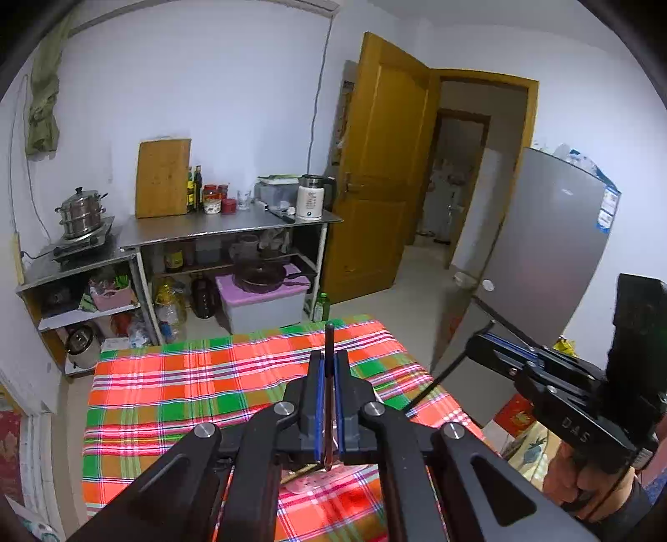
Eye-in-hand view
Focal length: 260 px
> The point at (234, 120) vs the point at (473, 281), which is nearer the lens?
Between the point at (234, 120) and the point at (473, 281), the one more in the foreground is the point at (234, 120).
> The point at (515, 323) vs the point at (310, 445), which is nearer the lens?
Between the point at (515, 323) and the point at (310, 445), the one more in the foreground is the point at (310, 445).
> The point at (514, 213) vs the point at (392, 255), which is nearer the lens?
Between the point at (514, 213) and the point at (392, 255), the one more in the foreground is the point at (514, 213).
> If you stretched a string from the point at (473, 281) straight to the point at (515, 323), how long would it be, in meters?
distance from the point at (473, 281) to the point at (515, 323) is roughly 1.882 meters
> Depth to the point at (328, 76), please. Give it in meters.
From the viewpoint of this photo, the point at (328, 76) is 1.294 meters away.
> How distant is the point at (310, 445) from the point at (514, 213), in meters?
Going straight from the point at (514, 213) to the point at (310, 445) covers 1.188 meters.
> Could you tell me how far apart the point at (392, 255) and the point at (328, 76) really are, in meters?
In the real scene, the point at (392, 255) and the point at (328, 76) are separated by 1.519 meters, point to point.
